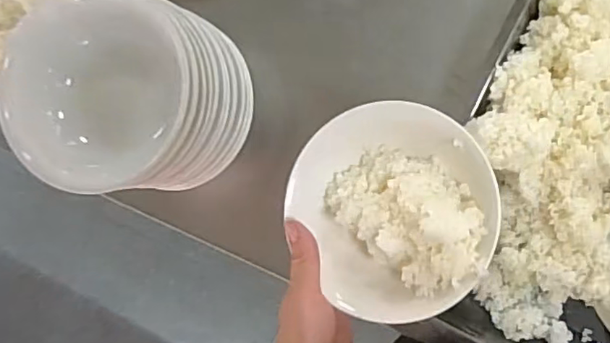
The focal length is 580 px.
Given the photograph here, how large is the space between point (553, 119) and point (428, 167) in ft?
0.427

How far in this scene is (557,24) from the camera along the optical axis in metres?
0.493

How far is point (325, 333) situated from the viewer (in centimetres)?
45.7

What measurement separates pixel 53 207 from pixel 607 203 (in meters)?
1.636

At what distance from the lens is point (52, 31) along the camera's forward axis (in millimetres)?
562

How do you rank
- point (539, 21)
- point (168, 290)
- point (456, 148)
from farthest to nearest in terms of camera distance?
point (168, 290) > point (539, 21) > point (456, 148)

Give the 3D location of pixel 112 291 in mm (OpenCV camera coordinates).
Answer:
(-508, 340, 1761)

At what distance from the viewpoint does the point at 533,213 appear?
20.08 inches

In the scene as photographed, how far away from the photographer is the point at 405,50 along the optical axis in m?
0.610

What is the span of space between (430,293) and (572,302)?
0.546ft

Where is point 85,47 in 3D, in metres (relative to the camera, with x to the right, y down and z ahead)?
(-0.181, -0.105, 0.572)

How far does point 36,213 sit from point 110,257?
28.4 centimetres

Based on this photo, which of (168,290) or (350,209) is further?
(168,290)

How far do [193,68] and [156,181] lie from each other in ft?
0.347

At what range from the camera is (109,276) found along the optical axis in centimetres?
175.5

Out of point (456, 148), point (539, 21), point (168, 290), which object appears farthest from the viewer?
point (168, 290)

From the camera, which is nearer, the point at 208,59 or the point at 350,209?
the point at 350,209

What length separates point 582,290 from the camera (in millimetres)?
491

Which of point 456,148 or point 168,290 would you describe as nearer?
point 456,148

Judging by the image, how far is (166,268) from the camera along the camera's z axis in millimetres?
1651

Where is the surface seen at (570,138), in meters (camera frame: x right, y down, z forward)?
(0.234, -0.030, 0.479)

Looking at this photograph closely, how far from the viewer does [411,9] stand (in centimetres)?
60.8

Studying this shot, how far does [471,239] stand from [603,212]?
0.161 metres
